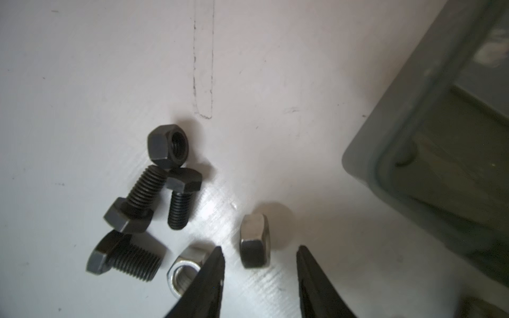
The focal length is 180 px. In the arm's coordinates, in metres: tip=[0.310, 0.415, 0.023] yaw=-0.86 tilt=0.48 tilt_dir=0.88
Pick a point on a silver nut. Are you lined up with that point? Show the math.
Silver nut: at (254, 241)
Spot straight below the gripper: (257, 259)
Error right in the picture ≈ 0.000 m
Error up in the picture ≈ 0.013 m
Picture right, in the arm's axes = (cos(yaw), sin(yaw)) = (cos(-0.86), sin(-0.86)) = (0.652, -0.758)
Picture up, in the arm's axes = (-sin(yaw), cos(yaw)) = (0.758, 0.652)
Move = error right * picture right + error up * picture up = 0.000 * (0.652, -0.758) + 0.013 * (0.758, 0.652) = (0.010, 0.008) m
Goal = tip + move = (0.310, 0.415) + (0.010, 0.008) = (0.320, 0.423) m
Length of the move = sqrt(0.010^2 + 0.008^2) = 0.013 m
Lined up (within 0.02 m)? 0.013 < 0.02, so yes
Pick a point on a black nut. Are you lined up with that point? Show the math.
Black nut: at (168, 145)
Spot straight below the gripper: (257, 259)
Error right in the picture ≈ -0.047 m
Error up in the picture ≈ 0.056 m
Picture right, in the arm's axes = (cos(yaw), sin(yaw)) = (cos(-0.86), sin(-0.86)) = (0.652, -0.758)
Picture up, in the arm's axes = (-sin(yaw), cos(yaw)) = (0.758, 0.652)
Move = error right * picture right + error up * picture up = -0.047 * (0.652, -0.758) + 0.056 * (0.758, 0.652) = (0.012, 0.072) m
Goal = tip + move = (0.310, 0.415) + (0.012, 0.072) = (0.322, 0.487) m
Length of the move = sqrt(0.012^2 + 0.072^2) = 0.073 m
Lined up (within 0.02 m)? 0.073 >= 0.02, so no
